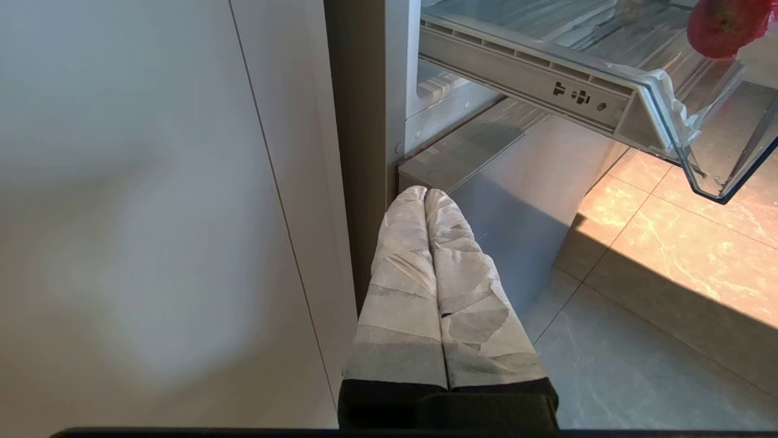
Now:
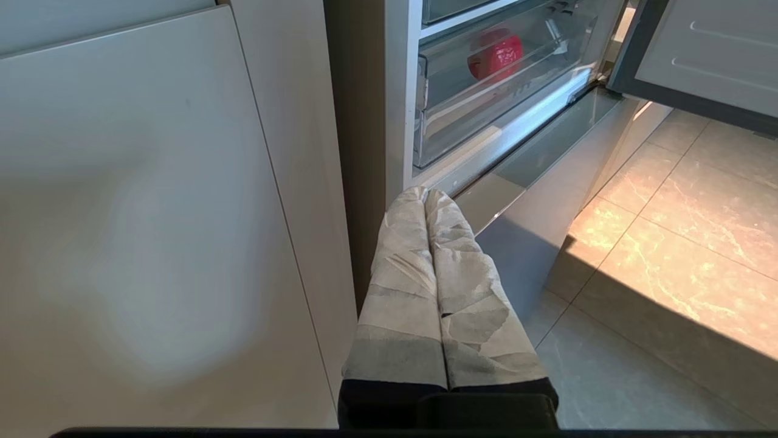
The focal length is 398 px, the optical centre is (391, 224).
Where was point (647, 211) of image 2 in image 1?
[660, 189]
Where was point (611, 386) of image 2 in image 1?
[628, 368]
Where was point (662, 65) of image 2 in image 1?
out of view
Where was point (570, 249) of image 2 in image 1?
[580, 227]
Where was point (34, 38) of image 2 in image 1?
out of view
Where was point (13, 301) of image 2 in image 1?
out of view
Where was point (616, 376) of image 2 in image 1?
[632, 357]
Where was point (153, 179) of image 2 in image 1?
out of view
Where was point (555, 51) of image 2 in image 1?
out of view
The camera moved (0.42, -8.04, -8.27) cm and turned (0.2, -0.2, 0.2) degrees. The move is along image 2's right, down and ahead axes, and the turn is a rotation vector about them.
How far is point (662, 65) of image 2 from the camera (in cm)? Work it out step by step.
Same point in image 1: out of view, so can't triangulate
Depth by eye: about 64.0 cm
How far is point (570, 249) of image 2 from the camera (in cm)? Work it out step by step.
Same point in image 1: (580, 227)
Lens distortion: small
With the camera's turn undone = (580, 227) rotated by (-0.2, 0.2, -0.2) degrees = (582, 228)
Disparity in y = 228 - 249 = -21 px
Pixels from centre = 228 - 224 = 4 px
Depth = (focal length * move down - pixels from centre * move ahead) / disparity = (398 * (-8.04) - 4 * (-8.27)) / (-21) = (-3199.92 - (-33.08)) / (-21) = -3166.84 / (-21) = 150.8 cm
